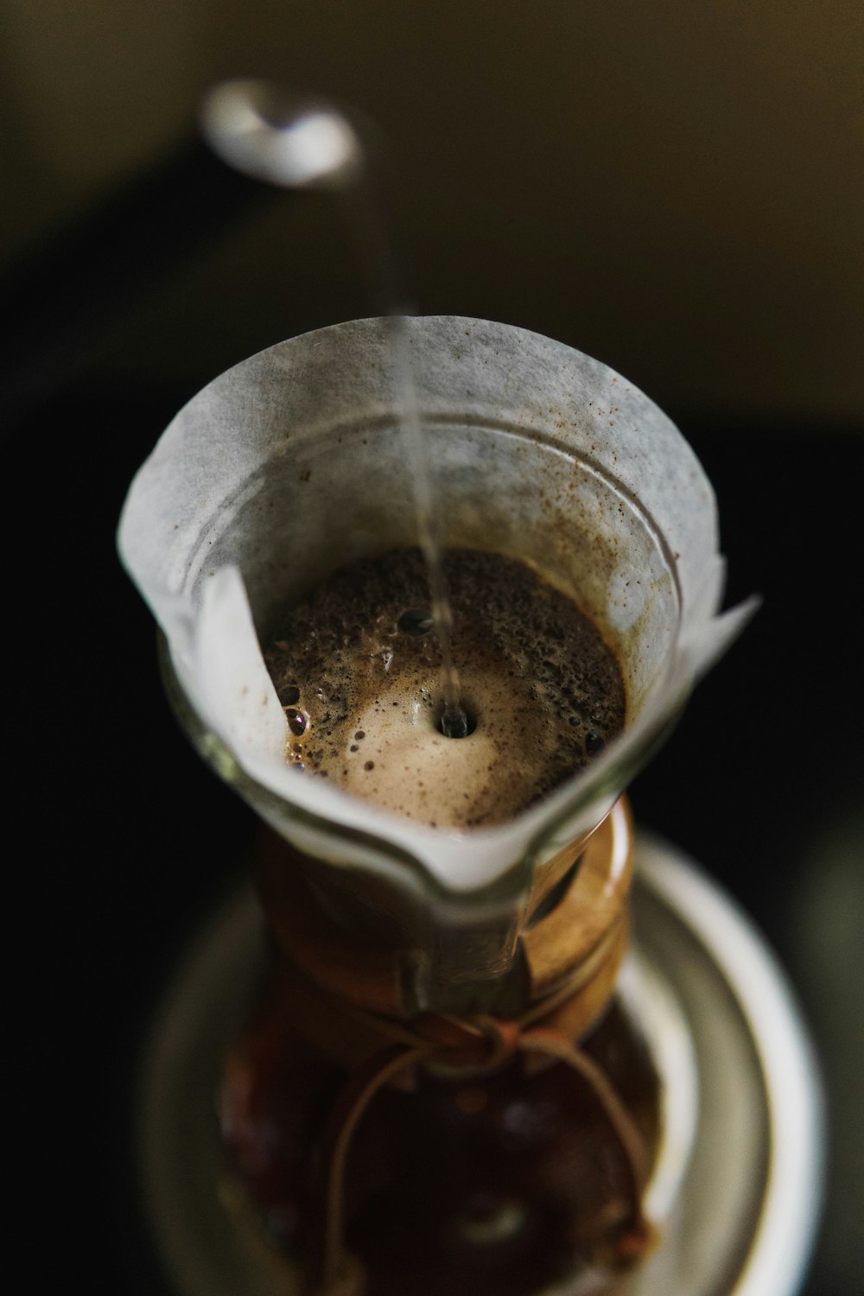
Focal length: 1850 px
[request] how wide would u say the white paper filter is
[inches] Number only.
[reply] 5.4
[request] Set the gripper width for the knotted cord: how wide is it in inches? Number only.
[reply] 3.1
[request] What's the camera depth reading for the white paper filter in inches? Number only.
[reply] 17.8
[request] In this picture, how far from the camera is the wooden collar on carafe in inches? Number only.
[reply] 17.3
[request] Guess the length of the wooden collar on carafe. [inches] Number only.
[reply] 3.3
